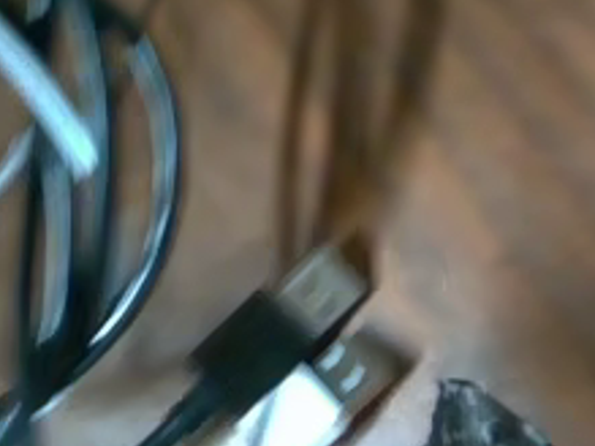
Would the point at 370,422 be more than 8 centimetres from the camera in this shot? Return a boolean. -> true
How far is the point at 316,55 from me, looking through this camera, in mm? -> 186 millimetres
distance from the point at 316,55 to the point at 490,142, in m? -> 0.041 metres
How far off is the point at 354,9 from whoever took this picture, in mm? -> 185 millimetres
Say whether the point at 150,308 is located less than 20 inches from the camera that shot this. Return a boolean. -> true
